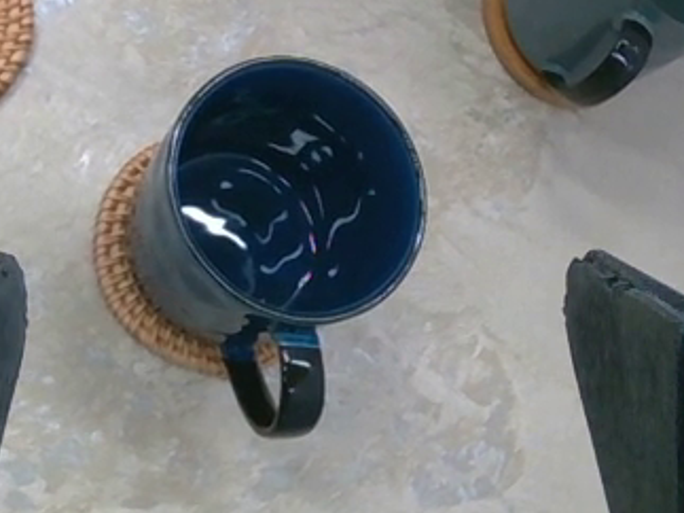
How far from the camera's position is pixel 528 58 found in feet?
1.47

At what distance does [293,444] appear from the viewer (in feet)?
1.22

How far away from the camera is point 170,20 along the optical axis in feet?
1.27

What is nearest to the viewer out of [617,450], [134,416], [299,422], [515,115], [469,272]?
[617,450]

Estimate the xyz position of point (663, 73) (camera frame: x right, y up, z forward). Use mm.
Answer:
(177, 101, 507)

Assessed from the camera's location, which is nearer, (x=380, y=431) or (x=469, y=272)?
(x=380, y=431)

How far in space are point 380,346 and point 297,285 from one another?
0.05 m

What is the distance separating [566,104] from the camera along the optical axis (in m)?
0.47

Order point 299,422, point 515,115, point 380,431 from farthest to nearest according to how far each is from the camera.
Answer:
point 515,115
point 380,431
point 299,422

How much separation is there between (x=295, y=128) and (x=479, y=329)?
0.14 meters

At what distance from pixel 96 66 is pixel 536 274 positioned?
0.729 feet

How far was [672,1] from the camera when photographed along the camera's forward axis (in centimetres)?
43.3

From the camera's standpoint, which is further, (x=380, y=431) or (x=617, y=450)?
(x=380, y=431)

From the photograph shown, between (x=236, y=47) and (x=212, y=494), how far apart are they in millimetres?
186

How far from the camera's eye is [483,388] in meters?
0.41

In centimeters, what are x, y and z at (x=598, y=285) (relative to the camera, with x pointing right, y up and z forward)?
(3.8, -0.4, 13.8)

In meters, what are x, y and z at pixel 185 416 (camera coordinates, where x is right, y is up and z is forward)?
(-0.060, -0.060, 0.354)

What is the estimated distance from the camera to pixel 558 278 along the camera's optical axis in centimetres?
44.4

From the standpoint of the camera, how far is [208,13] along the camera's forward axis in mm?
395

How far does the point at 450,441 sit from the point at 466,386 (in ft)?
0.08

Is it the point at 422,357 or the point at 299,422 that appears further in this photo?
the point at 422,357

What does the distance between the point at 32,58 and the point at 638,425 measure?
0.991 ft

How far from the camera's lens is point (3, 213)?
0.34 meters
